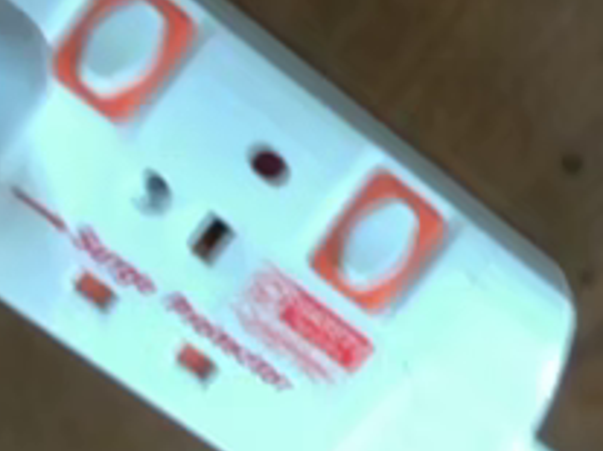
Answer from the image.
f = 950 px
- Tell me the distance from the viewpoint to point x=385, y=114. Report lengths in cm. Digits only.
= 18.5
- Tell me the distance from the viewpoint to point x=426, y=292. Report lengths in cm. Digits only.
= 16.8
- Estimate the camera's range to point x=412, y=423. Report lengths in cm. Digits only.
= 17.6
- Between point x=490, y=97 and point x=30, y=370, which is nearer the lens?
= point x=490, y=97
